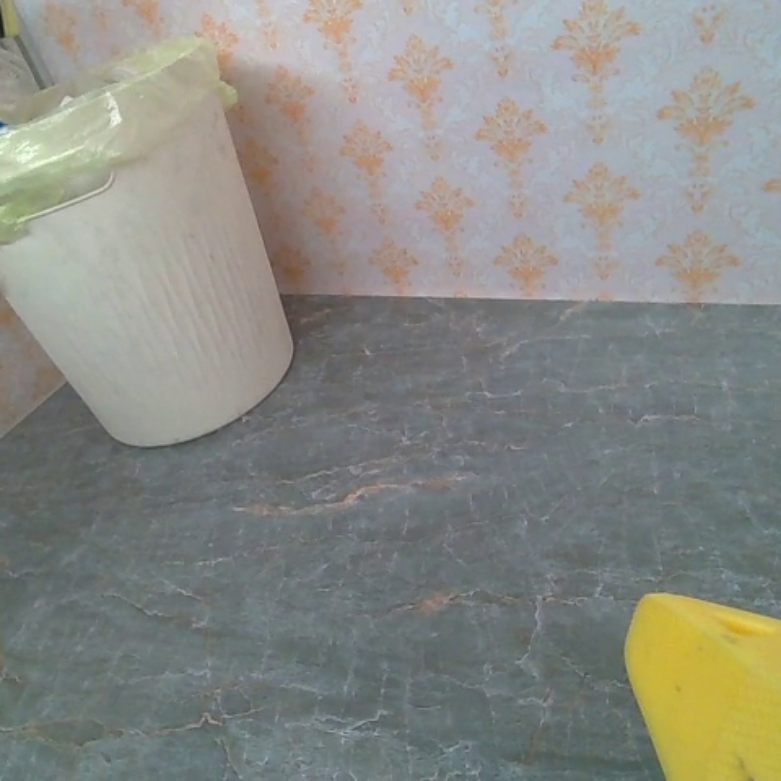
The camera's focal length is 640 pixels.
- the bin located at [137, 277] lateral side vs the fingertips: left
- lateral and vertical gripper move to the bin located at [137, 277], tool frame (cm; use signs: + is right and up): (-13, -7)
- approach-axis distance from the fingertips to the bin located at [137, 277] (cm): 42
